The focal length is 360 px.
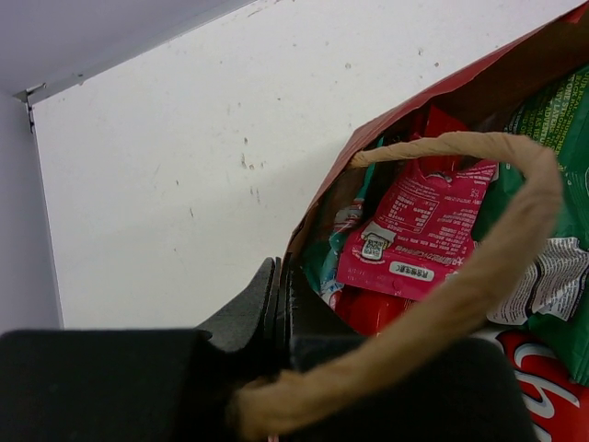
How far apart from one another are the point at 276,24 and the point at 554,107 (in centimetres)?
40.1

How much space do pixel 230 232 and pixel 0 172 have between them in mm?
352

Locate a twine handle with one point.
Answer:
(442,145)

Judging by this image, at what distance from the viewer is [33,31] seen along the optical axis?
492 mm

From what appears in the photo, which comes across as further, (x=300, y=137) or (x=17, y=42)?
(x=17, y=42)

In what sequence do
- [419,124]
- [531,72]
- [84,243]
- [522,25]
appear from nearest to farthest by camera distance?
[531,72] → [419,124] → [522,25] → [84,243]

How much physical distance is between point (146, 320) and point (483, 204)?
0.403 m

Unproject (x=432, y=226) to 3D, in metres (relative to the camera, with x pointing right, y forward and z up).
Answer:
(0.082, 0.223, -0.001)

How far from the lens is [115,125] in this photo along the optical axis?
517mm

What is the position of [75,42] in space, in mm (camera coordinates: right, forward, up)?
(-334, 526, 269)

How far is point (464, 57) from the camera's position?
0.431 m

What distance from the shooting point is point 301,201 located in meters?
0.437

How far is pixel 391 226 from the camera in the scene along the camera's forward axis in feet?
0.736

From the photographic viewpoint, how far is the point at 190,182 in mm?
473

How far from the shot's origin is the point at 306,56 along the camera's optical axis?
0.476 m

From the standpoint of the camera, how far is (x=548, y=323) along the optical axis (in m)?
0.196

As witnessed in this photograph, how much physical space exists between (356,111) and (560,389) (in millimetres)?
352

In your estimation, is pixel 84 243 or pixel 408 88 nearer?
pixel 408 88
